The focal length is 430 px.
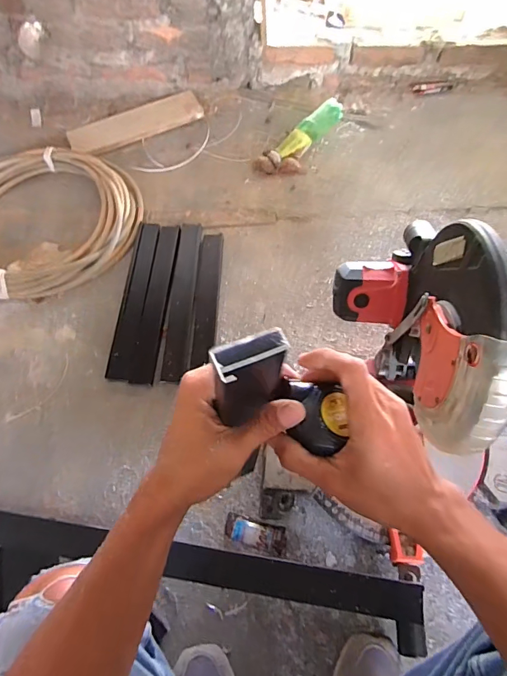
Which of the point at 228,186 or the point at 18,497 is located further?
the point at 228,186

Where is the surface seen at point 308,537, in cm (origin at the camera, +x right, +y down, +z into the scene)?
(8.9, 32.5, 69.5)

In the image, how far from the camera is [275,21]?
1065mm

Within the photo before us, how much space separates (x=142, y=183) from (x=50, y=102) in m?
0.456

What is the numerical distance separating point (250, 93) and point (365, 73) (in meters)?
0.314

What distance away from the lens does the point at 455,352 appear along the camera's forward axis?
0.433m

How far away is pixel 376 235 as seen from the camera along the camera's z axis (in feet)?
3.155

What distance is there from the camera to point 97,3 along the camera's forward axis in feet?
3.330

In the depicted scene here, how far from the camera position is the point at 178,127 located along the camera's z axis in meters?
1.128

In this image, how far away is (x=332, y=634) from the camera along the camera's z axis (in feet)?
2.085

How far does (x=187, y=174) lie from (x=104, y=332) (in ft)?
1.475

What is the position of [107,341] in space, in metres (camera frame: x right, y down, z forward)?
(-0.295, 0.006, 0.864)

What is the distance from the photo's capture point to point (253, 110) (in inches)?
45.77

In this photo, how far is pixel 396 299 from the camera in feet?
2.134

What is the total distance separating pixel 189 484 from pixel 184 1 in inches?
45.53

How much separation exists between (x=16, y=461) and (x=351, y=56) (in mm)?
1235

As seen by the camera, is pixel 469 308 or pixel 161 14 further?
pixel 161 14

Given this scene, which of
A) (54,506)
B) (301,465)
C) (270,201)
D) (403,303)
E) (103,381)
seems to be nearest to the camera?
(301,465)

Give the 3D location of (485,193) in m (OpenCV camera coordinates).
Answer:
(0.548, -0.341, 1.009)

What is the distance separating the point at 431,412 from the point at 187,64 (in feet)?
3.606

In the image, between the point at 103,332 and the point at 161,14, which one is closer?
the point at 103,332

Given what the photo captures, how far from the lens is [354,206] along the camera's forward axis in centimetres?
100.5

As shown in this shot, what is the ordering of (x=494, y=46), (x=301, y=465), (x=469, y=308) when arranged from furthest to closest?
(x=494, y=46) → (x=469, y=308) → (x=301, y=465)
